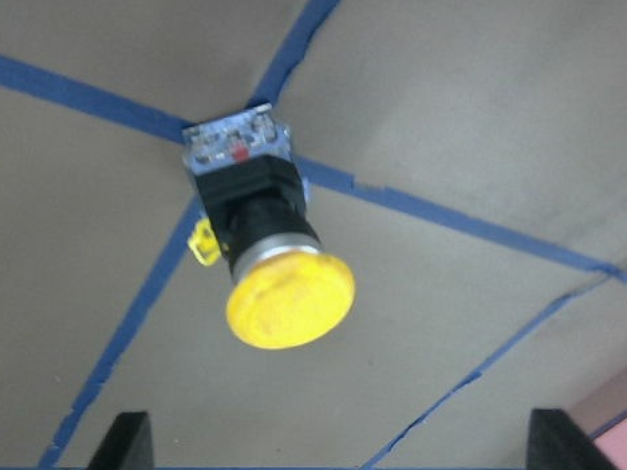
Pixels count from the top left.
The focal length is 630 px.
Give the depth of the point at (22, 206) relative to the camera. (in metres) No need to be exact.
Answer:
Approximately 0.22 m.
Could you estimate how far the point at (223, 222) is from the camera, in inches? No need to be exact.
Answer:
Somewhere near 8 in.
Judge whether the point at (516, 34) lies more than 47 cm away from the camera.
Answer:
No
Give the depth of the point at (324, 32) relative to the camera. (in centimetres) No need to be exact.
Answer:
It's about 20 cm away.
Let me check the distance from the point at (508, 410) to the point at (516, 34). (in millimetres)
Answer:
My estimate is 345 mm.
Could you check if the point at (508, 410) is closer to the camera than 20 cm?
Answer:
No
